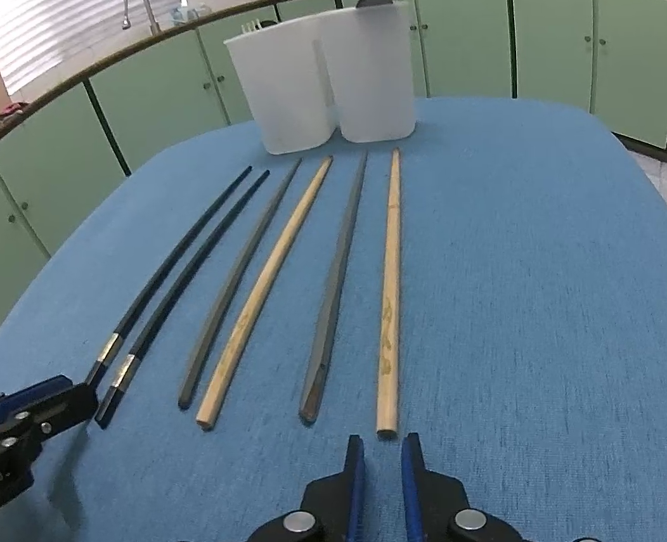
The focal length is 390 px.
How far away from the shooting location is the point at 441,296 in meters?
0.168

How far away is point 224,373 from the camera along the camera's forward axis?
15.9 cm

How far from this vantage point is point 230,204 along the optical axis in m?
0.300

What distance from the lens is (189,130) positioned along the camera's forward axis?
1483 mm

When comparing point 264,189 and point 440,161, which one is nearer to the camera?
point 440,161

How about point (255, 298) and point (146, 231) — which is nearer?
point (255, 298)

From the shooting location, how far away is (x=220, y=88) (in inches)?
59.43

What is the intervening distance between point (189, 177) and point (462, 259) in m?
0.309

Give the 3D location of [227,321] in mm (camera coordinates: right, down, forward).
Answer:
(-53, 24, 191)

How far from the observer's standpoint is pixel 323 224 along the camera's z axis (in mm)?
239

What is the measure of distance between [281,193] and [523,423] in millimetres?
228

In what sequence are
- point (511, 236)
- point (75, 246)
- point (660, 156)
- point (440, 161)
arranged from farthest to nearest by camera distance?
point (660, 156)
point (75, 246)
point (440, 161)
point (511, 236)

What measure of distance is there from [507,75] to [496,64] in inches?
2.70

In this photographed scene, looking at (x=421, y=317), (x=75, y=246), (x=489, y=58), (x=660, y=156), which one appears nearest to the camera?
(x=421, y=317)

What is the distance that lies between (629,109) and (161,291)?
5.827 ft

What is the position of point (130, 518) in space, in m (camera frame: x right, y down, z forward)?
(-0.086, 0.093, 0.118)

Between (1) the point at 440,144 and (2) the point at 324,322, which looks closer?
(2) the point at 324,322

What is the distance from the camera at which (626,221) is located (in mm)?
183

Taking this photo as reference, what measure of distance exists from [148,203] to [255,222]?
185 mm

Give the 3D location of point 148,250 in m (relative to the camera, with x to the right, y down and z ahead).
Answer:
(-0.147, -0.022, 0.286)

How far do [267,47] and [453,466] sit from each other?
0.318m

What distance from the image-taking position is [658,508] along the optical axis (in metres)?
0.073

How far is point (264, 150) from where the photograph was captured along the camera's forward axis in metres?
0.383
